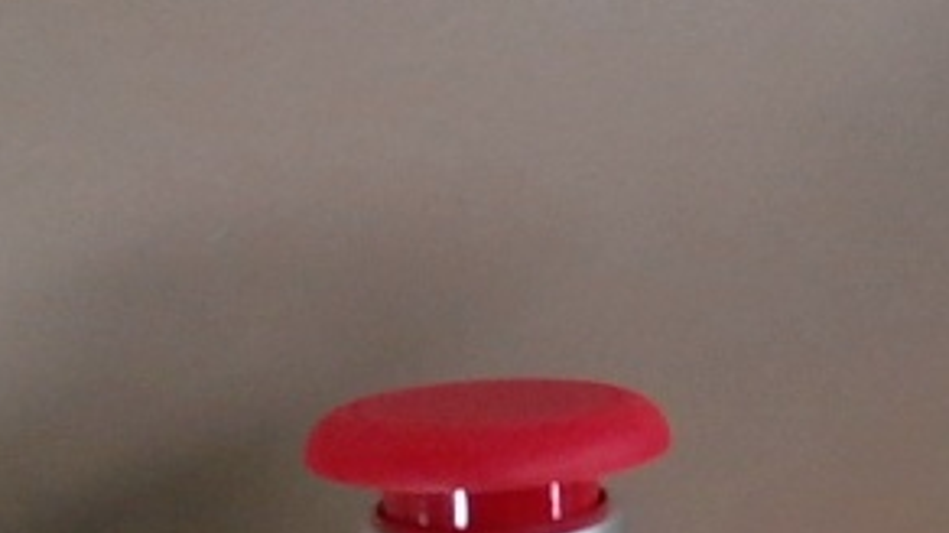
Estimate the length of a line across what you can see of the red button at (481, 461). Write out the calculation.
True size ~ 3.6 cm
Endpoints: (307, 461), (651, 461)
Size in pixels = 651 - 307 = 344 px
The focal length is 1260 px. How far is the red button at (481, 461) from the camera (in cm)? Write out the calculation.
Distance from the camera = focal length * true size / size in pixels = 1260 * 3.6 / 344 = 13.2 cm
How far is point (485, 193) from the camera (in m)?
0.382
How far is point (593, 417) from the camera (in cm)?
13.4
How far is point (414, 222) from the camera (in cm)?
38.1
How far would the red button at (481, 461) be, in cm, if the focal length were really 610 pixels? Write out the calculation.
Distance from the camera = focal length * true size / size in pixels = 610 * 3.6 / 344 = 6.4 cm
